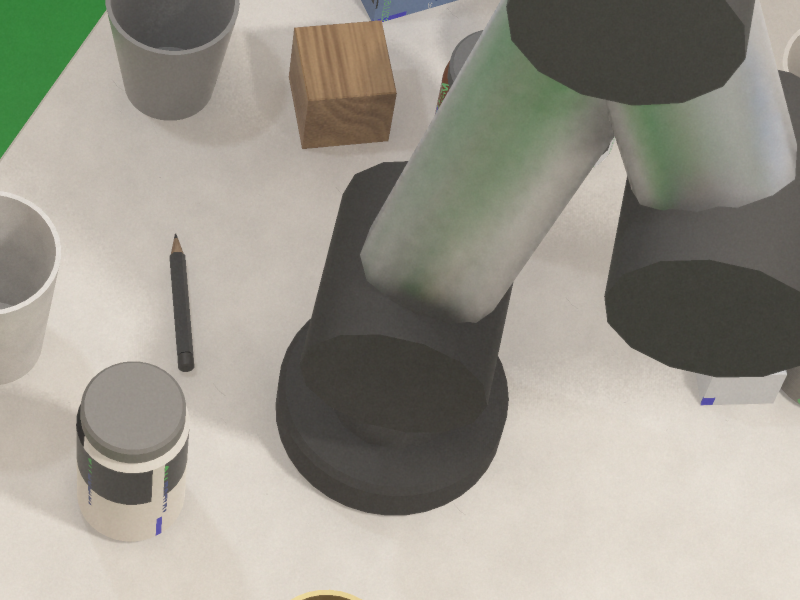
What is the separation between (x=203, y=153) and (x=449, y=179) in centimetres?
39.9

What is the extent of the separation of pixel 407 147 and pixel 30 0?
86.8 cm

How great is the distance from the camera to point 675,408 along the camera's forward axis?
163.1 cm

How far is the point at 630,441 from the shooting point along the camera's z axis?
161.7 centimetres

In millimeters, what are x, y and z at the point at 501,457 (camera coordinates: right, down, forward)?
(62, 95, 1602)

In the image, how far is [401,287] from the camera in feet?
4.622

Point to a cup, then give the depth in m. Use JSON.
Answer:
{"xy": [165, 72], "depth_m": 1.636}

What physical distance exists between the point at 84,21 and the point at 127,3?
81.8 centimetres

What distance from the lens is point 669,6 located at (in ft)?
3.691

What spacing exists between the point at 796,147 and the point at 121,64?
21.78 inches

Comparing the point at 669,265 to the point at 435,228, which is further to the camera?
the point at 435,228

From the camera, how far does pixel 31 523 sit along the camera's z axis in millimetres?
1550

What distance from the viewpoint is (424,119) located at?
67.70 inches

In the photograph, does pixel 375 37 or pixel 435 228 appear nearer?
pixel 435 228

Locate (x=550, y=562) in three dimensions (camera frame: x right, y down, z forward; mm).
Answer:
(89, 156, 1571)

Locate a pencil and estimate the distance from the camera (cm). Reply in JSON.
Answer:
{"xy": [181, 307], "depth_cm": 162.1}

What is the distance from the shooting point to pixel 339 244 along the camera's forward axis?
1.469m

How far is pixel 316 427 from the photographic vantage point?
156.1 centimetres
